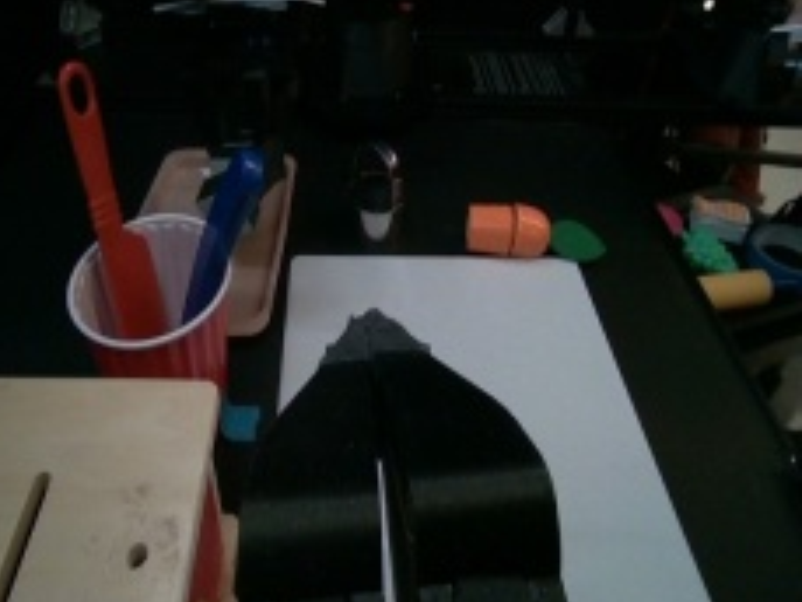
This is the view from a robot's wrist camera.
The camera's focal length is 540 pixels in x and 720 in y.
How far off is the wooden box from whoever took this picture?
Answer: 0.201 m.
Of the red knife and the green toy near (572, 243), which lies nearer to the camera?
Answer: The red knife.
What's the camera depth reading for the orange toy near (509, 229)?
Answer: 0.417 m.
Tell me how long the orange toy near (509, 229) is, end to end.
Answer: 0.065 m.
